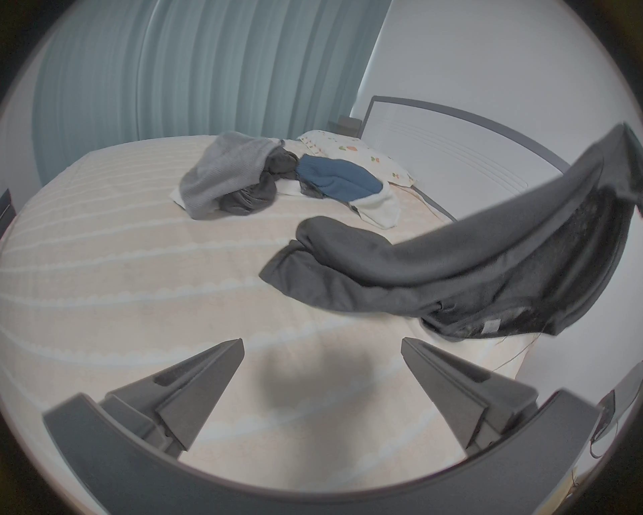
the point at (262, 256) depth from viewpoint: 250 millimetres
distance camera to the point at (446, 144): 567 millimetres
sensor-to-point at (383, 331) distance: 208 millimetres
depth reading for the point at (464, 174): 524 millimetres
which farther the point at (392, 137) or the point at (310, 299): the point at (392, 137)
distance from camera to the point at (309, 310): 206 millimetres
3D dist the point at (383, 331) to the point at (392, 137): 1061 millimetres
